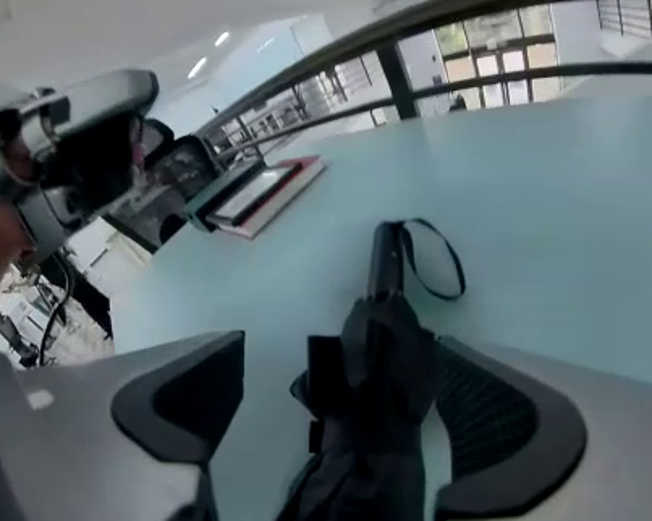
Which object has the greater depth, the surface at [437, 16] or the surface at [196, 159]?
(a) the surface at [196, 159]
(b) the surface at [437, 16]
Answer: (a)
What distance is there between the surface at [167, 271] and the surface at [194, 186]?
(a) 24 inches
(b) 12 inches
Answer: (a)
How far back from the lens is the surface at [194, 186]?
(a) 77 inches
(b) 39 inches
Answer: (b)
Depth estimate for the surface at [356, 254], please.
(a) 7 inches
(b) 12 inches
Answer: (b)
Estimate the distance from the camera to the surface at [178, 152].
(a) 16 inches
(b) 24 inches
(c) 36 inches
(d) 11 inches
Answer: (c)
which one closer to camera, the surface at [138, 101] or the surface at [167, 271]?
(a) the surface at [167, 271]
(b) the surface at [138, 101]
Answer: (b)
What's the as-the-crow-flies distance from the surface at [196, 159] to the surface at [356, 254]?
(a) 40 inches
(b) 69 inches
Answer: (a)
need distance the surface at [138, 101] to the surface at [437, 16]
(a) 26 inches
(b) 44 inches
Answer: (a)
